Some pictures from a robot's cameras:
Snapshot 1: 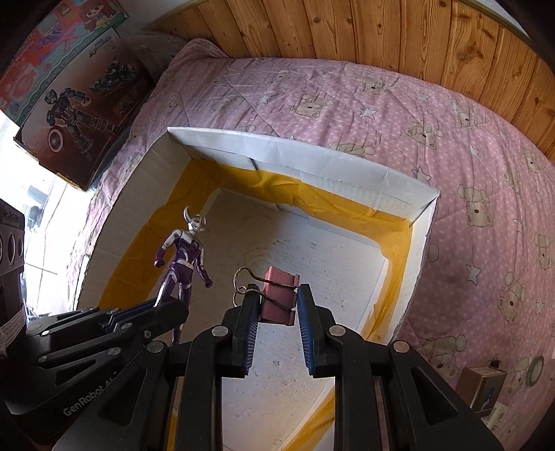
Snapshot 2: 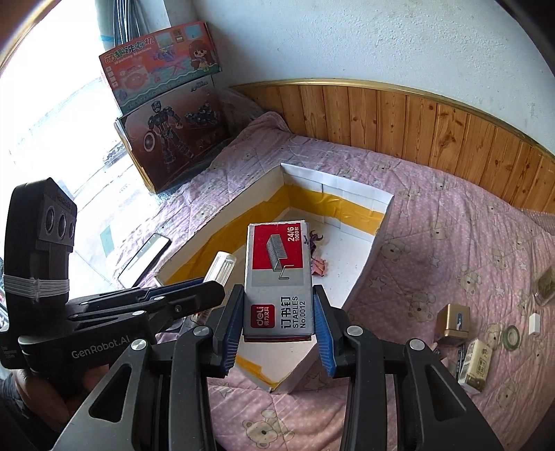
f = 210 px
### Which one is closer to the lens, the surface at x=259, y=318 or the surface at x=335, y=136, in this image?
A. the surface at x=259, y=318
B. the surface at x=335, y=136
A.

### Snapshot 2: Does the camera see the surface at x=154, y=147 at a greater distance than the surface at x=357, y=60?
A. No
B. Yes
B.

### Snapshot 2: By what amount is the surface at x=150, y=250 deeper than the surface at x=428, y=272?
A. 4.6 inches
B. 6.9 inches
B.

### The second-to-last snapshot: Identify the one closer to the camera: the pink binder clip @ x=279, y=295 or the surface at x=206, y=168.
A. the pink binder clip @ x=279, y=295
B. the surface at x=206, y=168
A.

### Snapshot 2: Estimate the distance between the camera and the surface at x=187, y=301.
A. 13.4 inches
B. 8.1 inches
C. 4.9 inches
C.

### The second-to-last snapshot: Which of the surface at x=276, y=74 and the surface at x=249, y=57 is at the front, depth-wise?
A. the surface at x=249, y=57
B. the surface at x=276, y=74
B.

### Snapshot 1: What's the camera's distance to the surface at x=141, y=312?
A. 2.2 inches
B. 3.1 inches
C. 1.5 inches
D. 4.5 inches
D.

